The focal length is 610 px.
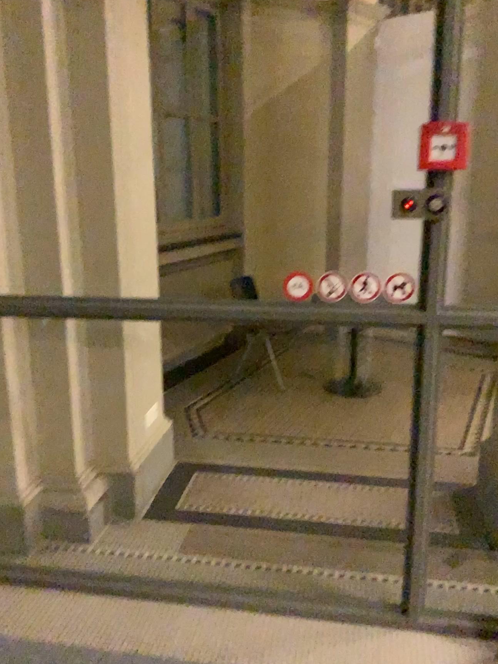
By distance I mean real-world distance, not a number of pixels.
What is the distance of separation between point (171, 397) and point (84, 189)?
2225 mm

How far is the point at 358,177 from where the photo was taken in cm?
193

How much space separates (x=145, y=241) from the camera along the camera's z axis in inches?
113

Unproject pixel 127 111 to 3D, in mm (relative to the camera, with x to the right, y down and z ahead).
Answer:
(-537, -981, 2690)

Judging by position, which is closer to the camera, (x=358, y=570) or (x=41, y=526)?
(x=358, y=570)

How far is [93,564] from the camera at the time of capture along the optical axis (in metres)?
2.54

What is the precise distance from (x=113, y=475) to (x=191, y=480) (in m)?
0.52

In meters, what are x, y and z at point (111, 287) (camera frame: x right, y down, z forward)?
(-0.63, -0.21, 2.80)

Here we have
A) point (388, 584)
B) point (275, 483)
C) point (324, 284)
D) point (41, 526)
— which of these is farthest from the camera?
point (275, 483)

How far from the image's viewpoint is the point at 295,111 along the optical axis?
76.7 inches

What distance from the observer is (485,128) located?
182cm

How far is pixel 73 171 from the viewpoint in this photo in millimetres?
2644

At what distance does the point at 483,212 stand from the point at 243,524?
180 centimetres

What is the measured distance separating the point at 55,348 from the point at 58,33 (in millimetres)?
1327

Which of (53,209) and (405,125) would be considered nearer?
(405,125)

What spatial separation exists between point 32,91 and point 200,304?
3.85 ft

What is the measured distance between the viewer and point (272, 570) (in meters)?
2.57

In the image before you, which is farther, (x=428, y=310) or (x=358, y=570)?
(x=358, y=570)

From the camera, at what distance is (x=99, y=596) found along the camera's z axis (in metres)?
2.41

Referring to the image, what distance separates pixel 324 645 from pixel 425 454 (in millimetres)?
743

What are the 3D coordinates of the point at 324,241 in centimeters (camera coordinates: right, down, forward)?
(24, -29, 197)

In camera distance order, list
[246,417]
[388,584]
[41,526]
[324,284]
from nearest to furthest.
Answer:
[324,284], [388,584], [41,526], [246,417]

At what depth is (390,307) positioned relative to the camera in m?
1.98
